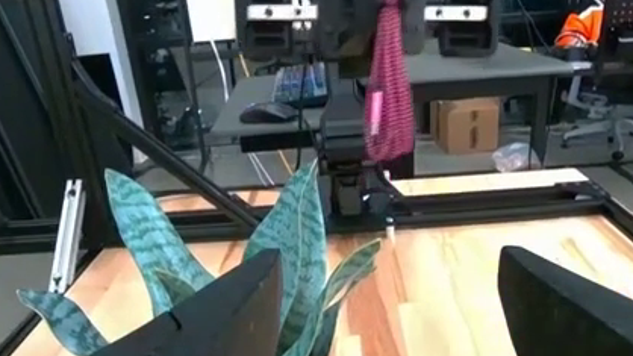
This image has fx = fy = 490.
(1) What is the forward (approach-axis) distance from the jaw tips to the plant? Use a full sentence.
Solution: The remaining forward travel before the fingers are even with the plant is 14.5 centimeters.
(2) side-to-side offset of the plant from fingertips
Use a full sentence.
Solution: The lateral offset of the plant from the gripper fingertips is 4.5 centimeters to the left.
